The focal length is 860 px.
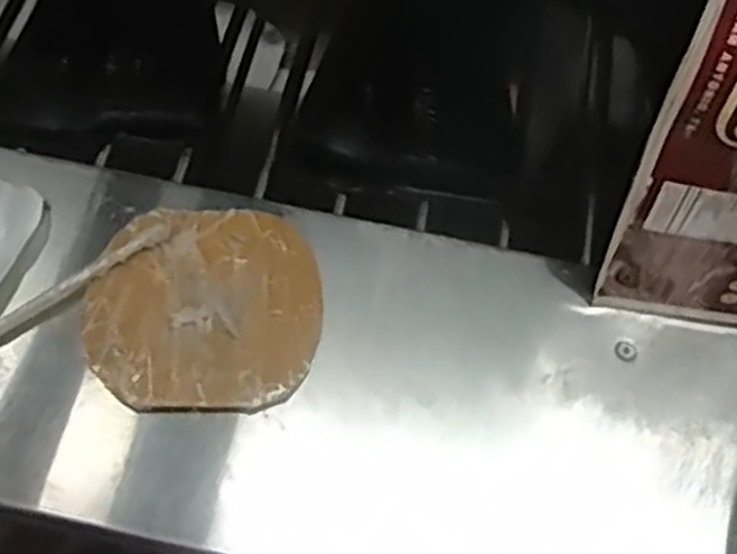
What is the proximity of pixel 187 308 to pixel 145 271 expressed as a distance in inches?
1.59

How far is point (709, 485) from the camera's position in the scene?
21.90 inches

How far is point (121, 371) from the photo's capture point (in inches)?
21.87

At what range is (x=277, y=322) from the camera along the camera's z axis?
577mm

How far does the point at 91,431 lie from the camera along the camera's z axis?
1.116 m

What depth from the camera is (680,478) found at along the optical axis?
0.559m

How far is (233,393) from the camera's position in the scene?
551mm

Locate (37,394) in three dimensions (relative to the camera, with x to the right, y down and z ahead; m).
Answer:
(-0.307, 0.107, 0.797)

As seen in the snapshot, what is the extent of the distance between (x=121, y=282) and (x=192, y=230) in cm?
6.0

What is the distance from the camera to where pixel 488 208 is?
25.92 inches

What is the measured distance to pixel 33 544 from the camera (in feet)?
2.936

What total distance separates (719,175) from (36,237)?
0.451m

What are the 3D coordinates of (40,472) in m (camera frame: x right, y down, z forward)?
(-0.307, 0.181, 0.810)

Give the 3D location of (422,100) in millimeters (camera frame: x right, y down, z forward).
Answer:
(41, -136, 654)

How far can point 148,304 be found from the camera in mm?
573

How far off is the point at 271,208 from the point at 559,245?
0.221 metres
